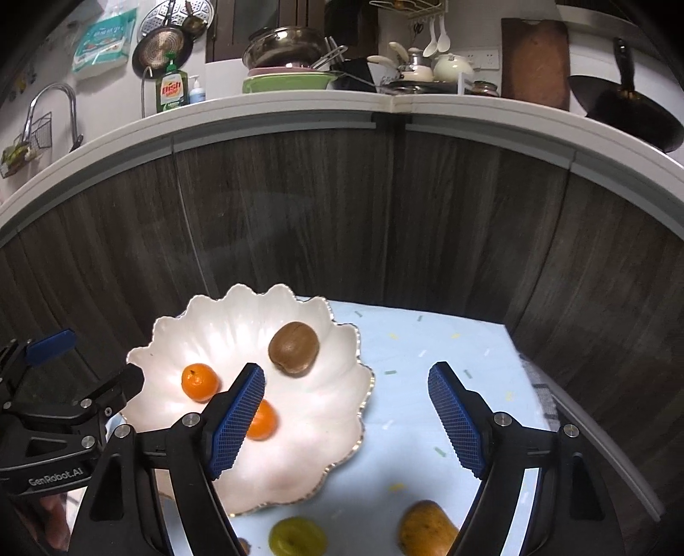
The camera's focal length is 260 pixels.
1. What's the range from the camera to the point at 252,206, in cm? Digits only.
44.5
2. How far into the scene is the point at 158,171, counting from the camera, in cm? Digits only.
31.9
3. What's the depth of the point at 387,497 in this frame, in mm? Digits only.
193
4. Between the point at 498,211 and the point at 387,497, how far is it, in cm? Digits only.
40.9
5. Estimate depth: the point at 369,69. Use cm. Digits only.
72.0
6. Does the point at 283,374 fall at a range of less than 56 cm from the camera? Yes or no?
yes
